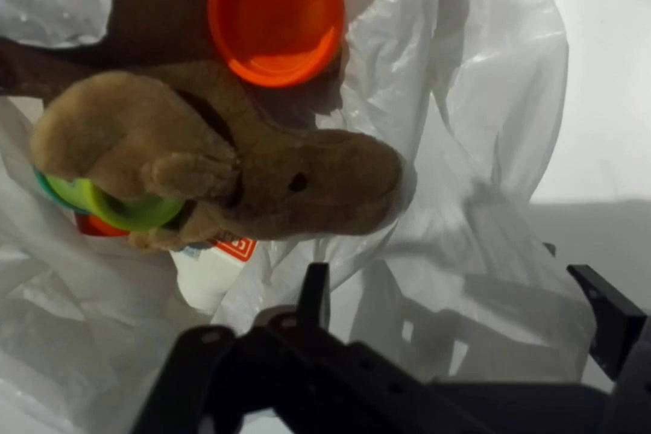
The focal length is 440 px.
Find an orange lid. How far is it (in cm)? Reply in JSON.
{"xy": [275, 35], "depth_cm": 16.0}
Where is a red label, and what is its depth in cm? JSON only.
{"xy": [240, 249], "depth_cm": 21.1}
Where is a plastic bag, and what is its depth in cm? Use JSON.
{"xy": [465, 260], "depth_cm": 18.5}
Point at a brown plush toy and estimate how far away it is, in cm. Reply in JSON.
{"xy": [152, 127], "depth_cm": 14.3}
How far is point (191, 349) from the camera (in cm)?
10.3
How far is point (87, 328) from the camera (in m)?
0.178
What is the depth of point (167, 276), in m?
0.227
